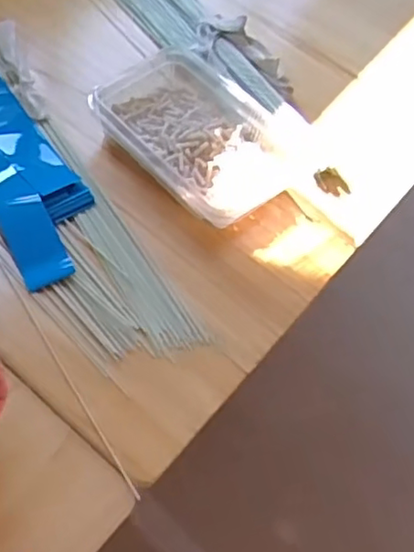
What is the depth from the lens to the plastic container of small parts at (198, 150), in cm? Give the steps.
Edges: (114, 79), (283, 192)
Real span across the line of sight ≈ 18.3 cm
Span in pixels = √((283 - 114)² + (192 - 79)²) = 203 px
Focal length ≈ 640 px
Depth = focal length · real span / span in pixels = 640 · 18.3 / 203 = 57.7 cm
